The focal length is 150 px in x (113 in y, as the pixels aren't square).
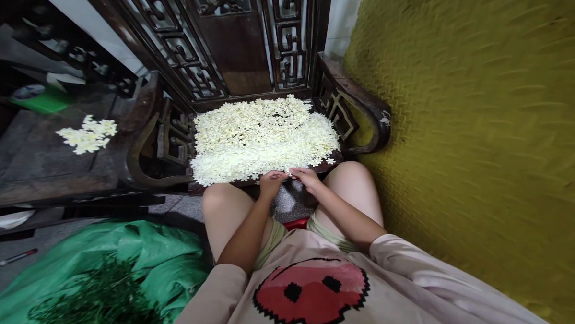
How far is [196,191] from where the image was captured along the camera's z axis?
0.537 metres

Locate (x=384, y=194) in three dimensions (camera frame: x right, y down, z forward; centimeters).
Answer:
(29.2, 12.7, 44.7)

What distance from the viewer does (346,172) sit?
0.436 m

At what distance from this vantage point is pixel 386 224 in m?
0.465

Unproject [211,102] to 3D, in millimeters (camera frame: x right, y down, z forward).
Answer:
(-320, -336, 648)

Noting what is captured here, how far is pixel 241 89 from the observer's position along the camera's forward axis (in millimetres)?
624

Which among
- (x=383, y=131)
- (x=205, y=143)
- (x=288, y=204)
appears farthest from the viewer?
(x=288, y=204)

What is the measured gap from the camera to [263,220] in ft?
1.206

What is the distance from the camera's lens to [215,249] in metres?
0.375

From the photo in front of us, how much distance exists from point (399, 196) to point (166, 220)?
1100mm

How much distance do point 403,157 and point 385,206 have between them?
225 millimetres

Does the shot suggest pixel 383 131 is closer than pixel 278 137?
Yes

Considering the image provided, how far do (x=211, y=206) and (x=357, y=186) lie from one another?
1.270 ft

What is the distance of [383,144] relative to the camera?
37.7cm

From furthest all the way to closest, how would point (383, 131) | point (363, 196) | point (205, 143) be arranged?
point (205, 143), point (363, 196), point (383, 131)

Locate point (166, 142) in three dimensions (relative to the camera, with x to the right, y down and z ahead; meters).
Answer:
(-0.358, -0.074, 0.452)

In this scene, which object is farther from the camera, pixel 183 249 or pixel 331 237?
pixel 183 249

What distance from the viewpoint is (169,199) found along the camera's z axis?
0.869 m

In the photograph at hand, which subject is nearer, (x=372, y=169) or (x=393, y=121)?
(x=393, y=121)

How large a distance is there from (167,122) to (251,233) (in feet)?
1.641

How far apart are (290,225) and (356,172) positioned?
1.027ft

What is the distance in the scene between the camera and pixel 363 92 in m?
0.413

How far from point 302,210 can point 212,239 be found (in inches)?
20.60
